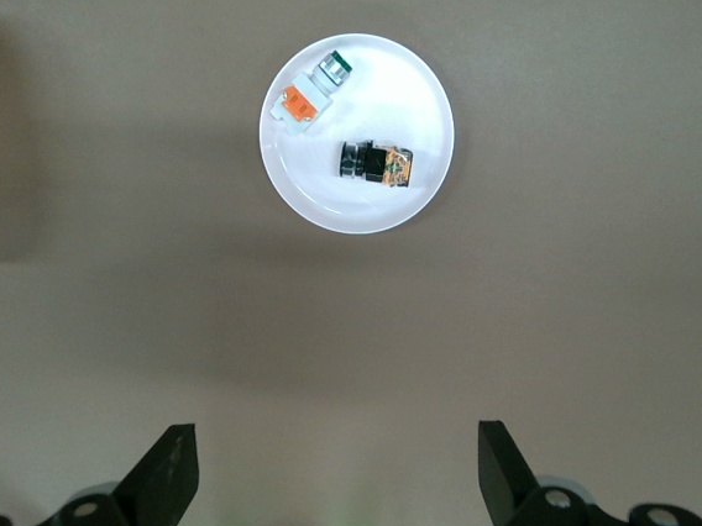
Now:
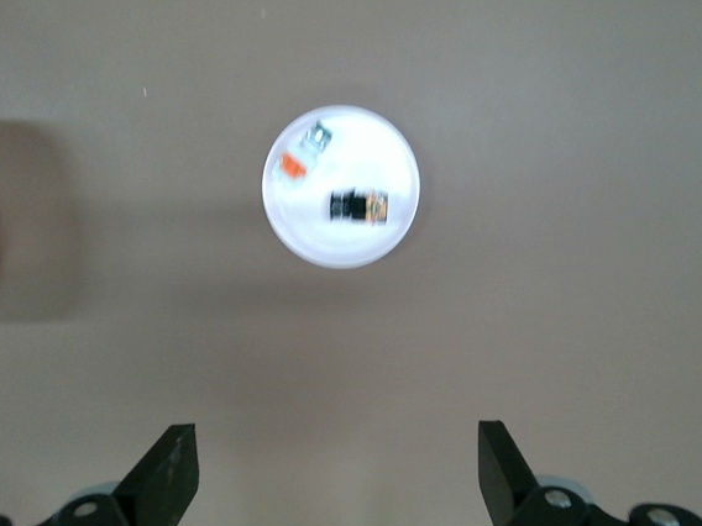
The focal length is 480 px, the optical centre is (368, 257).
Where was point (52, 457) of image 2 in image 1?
[6, 408]
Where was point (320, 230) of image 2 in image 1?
[326, 187]
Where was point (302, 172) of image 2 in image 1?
[310, 112]
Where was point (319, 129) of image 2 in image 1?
[336, 60]
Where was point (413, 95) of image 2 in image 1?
[459, 28]
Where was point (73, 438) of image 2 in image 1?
[29, 391]
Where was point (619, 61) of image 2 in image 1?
out of view
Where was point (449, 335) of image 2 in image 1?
[464, 324]
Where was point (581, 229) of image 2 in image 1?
[641, 218]
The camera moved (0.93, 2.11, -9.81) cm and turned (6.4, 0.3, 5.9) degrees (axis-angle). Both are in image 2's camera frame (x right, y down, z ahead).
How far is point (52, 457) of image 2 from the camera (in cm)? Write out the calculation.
Match in image 1: (6, 408)
Lens distortion: small
With the camera's turn undone = (6, 408) rotated by (-6.4, -0.3, -5.9) degrees = (6, 509)
Shift in y = 509 - 457 = 52 px
Pixels from centre = 509 - 257 = 252 px
Depth = (focal length * move down - pixels from centre * move ahead) / shift = (480 * 2.11 - 252 * (-9.81)) / 52 = (1012.8 - (-2472.12)) / 52 = 3484.92 / 52 = 67.0 cm
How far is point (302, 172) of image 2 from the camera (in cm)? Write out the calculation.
Match in image 1: (310, 112)
Lens distortion: small
With the camera's turn undone = (310, 112) rotated by (-6.4, -0.3, -5.9) degrees = (297, 175)
Shift in x = 297 - 302 = -5 px, too small to triangulate
Depth by eye ~ 54.7 cm
